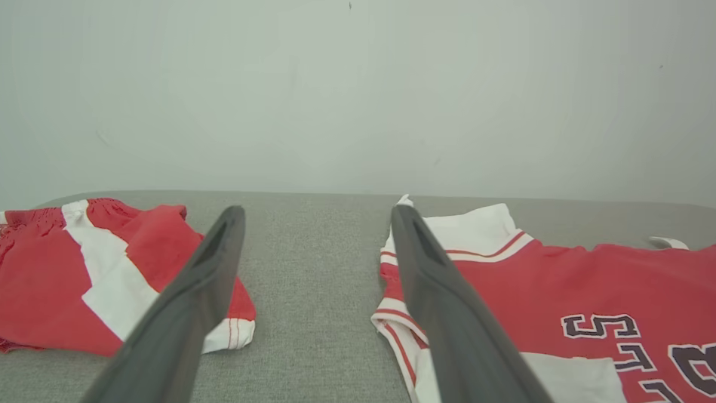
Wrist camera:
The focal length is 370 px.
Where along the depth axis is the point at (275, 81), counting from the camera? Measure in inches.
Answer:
22.6
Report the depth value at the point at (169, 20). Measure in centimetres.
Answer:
50.7
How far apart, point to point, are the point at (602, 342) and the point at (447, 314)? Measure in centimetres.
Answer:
28.6
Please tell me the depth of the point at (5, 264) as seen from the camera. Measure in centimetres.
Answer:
25.9
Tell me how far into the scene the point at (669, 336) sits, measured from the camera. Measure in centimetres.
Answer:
30.9
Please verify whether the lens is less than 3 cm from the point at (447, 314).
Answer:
no
